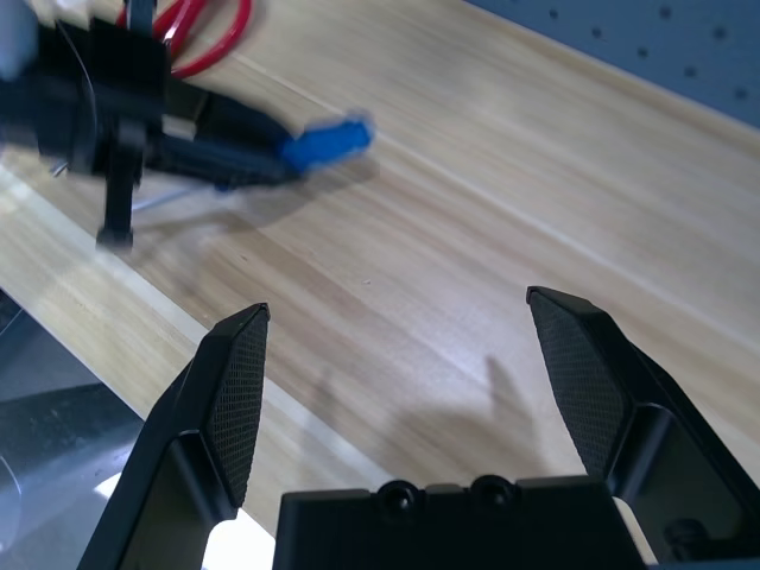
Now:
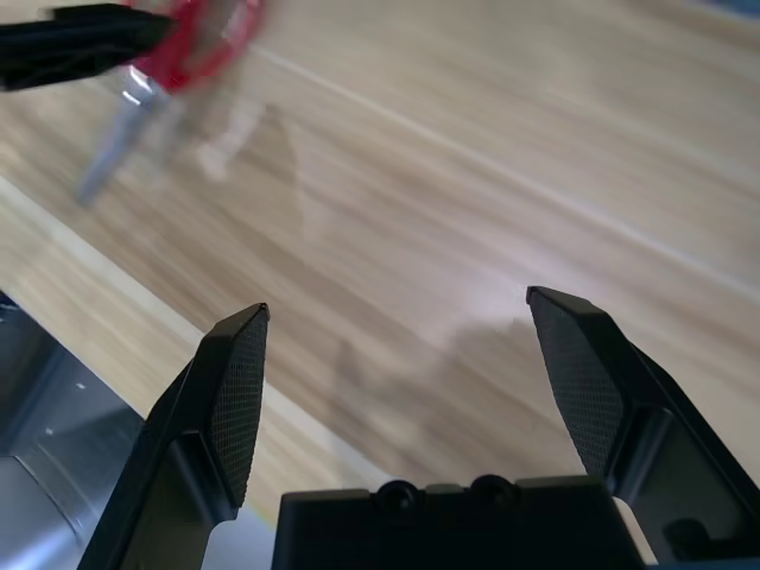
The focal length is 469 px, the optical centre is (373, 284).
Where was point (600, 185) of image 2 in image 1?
[530, 195]
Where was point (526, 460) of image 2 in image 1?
[460, 426]
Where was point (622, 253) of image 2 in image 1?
[546, 250]
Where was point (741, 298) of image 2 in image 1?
[638, 291]
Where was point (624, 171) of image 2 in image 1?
[549, 185]
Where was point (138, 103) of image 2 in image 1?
hidden
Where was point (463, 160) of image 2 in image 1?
[418, 167]
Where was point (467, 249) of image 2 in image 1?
[417, 241]
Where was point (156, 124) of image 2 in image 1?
hidden
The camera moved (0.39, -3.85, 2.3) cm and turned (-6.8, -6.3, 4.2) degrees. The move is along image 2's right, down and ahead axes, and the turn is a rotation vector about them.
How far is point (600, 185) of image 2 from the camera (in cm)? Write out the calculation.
Match in image 1: (530, 195)
Lens distortion: small
Without the rotation = (530, 195) rotated by (6.8, 6.3, -4.2) degrees = (586, 116)
Disparity in y = 116 - 185 = -69 px
Pixels from centre = 116 - 284 = -168 px
Depth = (focal length * move down - pixels from centre * move ahead) / disparity = (469 * (-3.85) - (-168) * 2.3) / (-69) = (-1805.65 - (-386.4)) / (-69) = -1419.25 / (-69) = 20.6 cm
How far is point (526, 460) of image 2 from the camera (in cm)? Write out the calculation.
Match in image 1: (460, 426)
Lens distortion: small
Without the rotation = (460, 426) rotated by (6.8, 6.3, -4.2) degrees = (520, 362)
Disparity in y = 362 - 460 = -98 px
Pixels from centre = 362 - 284 = 78 px
Depth = (focal length * move down - pixels from centre * move ahead) / disparity = (469 * (-3.85) - 78 * 2.3) / (-98) = (-1805.65 - 179.4) / (-98) = -1985.05 / (-98) = 20.3 cm
